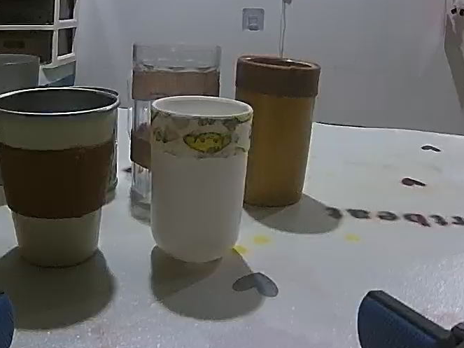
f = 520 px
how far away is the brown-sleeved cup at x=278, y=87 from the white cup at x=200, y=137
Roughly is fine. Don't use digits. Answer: Thirteen centimetres.
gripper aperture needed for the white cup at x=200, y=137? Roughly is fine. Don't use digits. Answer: Six centimetres.
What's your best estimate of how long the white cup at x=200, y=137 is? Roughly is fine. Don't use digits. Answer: Eleven centimetres.
